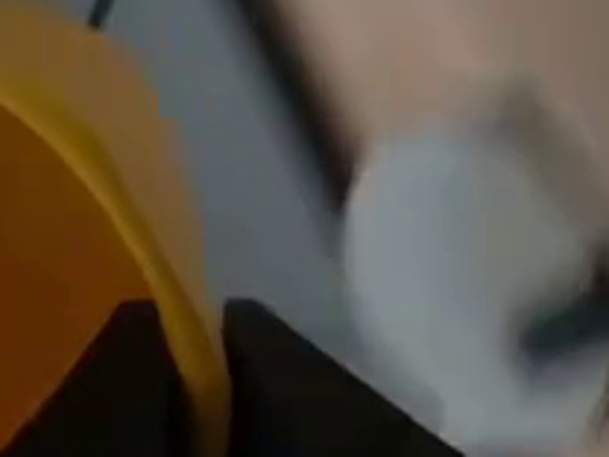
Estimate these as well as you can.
**Question:** The surface at 191,455 is how far from the camera?
(A) 1.6 inches
(B) 4.8 inches
(C) 3.4 inches
(D) 2.3 inches
**Answer:** C

**Question:** From where this photo was taken, how far away is the surface at 469,203?
(A) 18.1 inches
(B) 9.9 inches
**Answer:** B

**Question:** Which sits closer to the camera, the surface at 376,329 or the surface at 92,13, in this frame?
(A) the surface at 92,13
(B) the surface at 376,329
**Answer:** B

**Question:** Which is closer to the camera if you compare the surface at 159,394 and the surface at 440,60?
(A) the surface at 440,60
(B) the surface at 159,394
**Answer:** B

